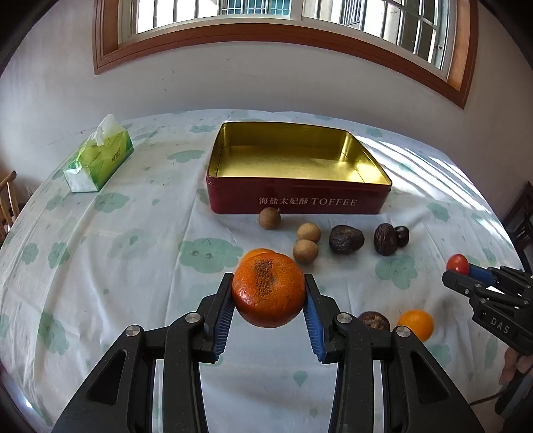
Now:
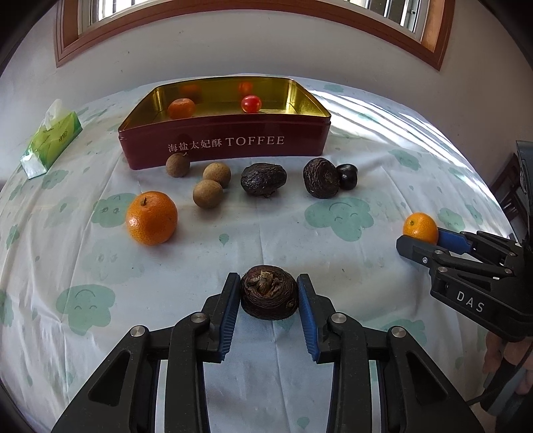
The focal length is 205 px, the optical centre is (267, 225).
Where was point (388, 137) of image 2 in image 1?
[424, 188]
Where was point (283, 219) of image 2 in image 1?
[361, 274]
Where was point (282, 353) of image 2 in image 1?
hidden
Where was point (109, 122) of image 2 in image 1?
[166, 148]
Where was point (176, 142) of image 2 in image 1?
[268, 196]
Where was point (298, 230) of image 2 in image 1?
[371, 282]
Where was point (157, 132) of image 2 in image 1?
[252, 186]
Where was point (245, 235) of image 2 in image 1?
[336, 287]
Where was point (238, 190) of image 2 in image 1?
[324, 246]
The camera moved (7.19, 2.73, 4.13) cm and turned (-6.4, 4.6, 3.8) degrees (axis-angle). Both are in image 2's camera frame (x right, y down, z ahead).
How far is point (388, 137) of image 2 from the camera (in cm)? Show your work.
In image 1: (424, 188)
Lens distortion: too large to triangulate
Depth ≈ 30.2 cm
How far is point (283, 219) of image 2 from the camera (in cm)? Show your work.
In image 1: (361, 274)
Lens distortion: too large to triangulate
Depth ≈ 16.6 cm
